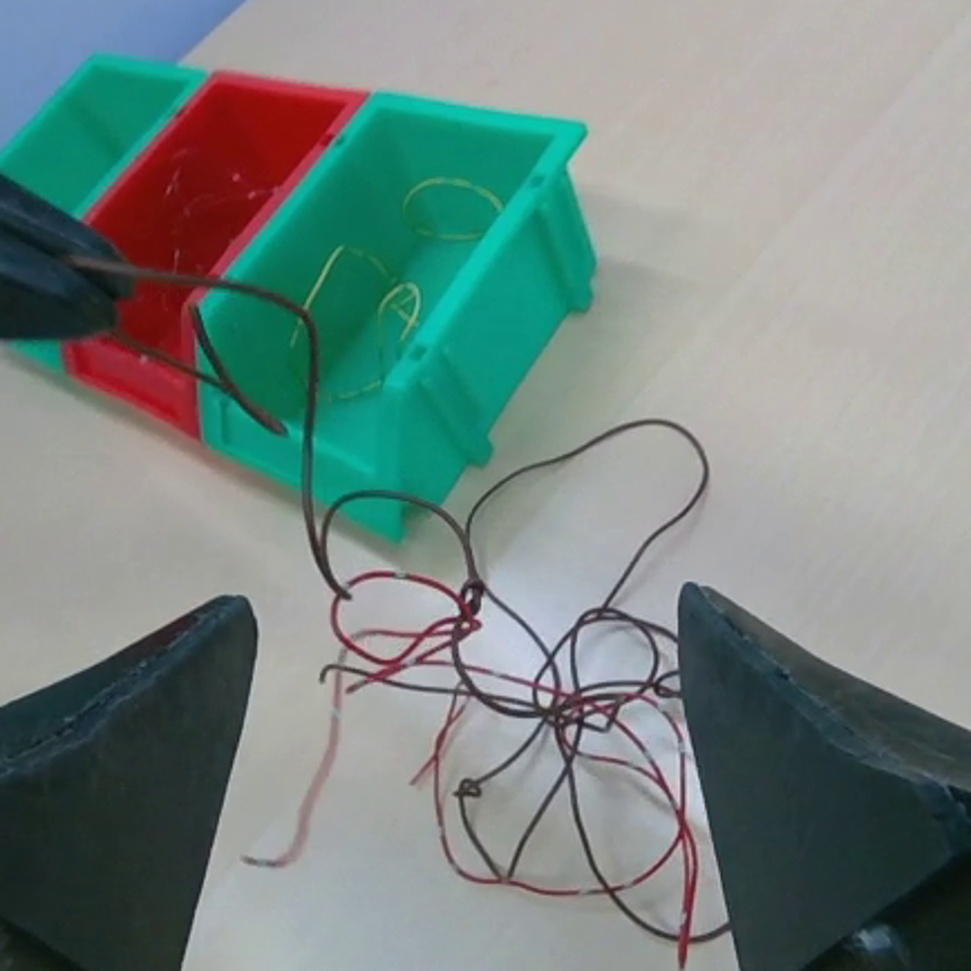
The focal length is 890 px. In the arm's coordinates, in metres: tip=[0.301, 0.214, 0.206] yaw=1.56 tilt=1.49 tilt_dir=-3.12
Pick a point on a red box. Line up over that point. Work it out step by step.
Red box: at (224, 164)
Where the gripper would land: (651, 852)
Gap right in the image: about -0.187 m
Gap up in the image: about 0.363 m
Image right, in the arm's axes = (cos(yaw), sin(yaw)) = (cos(1.56), sin(1.56)) = (0.011, 1.000)
Image up, in the arm's axes = (-sin(yaw), cos(yaw)) = (-1.000, 0.011)
Move = gap right * image right + gap up * image up = -0.187 * (0.011, 1.000) + 0.363 * (-1.000, 0.011) = (-0.365, -0.183) m
Target = tip + move = (0.301, 0.214) + (-0.365, -0.183) = (-0.064, 0.031) m
Distance to move = sqrt((-0.365)^2 + (-0.183)^2) = 0.408 m
Lined up to begin with (within 0.02 m)? 0.408 >= 0.02, so no
